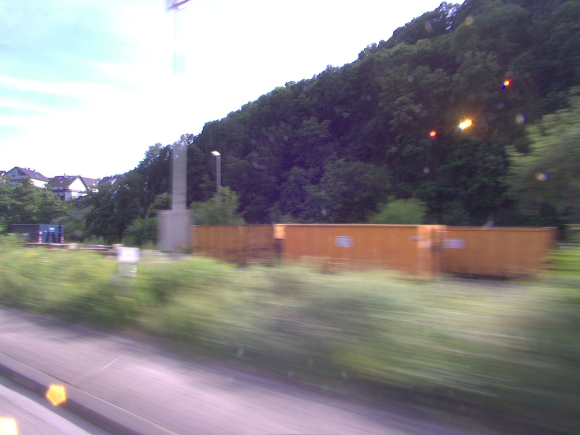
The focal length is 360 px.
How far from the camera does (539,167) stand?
15610 mm

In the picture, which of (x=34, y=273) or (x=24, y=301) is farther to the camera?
(x=34, y=273)

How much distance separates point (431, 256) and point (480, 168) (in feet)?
220

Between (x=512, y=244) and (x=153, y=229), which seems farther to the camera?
(x=153, y=229)

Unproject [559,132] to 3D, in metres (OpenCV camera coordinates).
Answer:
(12.54, -3.81, 16.52)

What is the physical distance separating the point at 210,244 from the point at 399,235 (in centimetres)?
1126

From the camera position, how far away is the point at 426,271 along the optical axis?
13.5 meters

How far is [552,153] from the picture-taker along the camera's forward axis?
50.5 feet

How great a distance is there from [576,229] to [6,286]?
21.0m

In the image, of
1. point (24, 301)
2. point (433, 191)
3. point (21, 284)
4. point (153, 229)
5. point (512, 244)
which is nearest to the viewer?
point (24, 301)

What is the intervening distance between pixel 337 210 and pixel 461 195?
2554 centimetres

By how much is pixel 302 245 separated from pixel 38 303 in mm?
11659

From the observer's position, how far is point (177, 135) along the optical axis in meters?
8.13

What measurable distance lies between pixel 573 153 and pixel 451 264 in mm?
7349

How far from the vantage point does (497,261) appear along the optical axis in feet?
47.0

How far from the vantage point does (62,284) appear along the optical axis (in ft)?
20.6

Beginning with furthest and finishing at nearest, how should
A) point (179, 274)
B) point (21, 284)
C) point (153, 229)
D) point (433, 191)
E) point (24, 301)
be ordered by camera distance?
point (433, 191) > point (153, 229) > point (21, 284) > point (24, 301) > point (179, 274)

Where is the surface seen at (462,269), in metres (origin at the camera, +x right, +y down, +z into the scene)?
(7.38, 2.13, 15.16)

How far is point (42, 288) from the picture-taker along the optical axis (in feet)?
21.2

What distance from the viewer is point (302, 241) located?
54.8 feet

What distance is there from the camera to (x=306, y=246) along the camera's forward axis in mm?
16535

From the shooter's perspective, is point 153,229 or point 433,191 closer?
point 153,229

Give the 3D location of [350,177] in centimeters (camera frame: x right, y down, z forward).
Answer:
(1302, -829, 7634)
